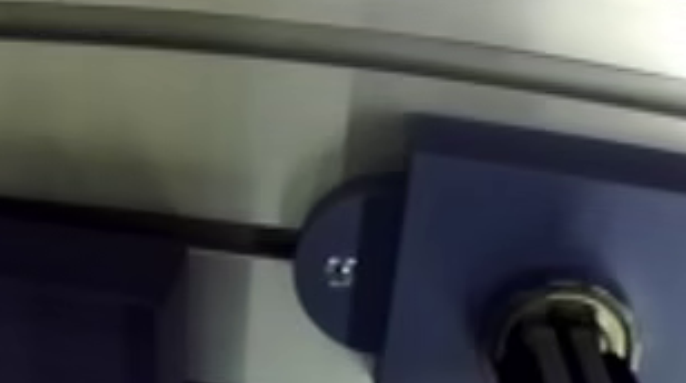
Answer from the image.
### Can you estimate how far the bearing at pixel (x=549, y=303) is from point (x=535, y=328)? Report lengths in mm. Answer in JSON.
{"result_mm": 6}

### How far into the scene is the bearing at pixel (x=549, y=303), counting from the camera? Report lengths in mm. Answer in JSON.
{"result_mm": 172}

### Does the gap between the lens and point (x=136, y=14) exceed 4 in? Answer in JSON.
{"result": true}

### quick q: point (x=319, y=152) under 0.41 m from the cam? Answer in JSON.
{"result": true}

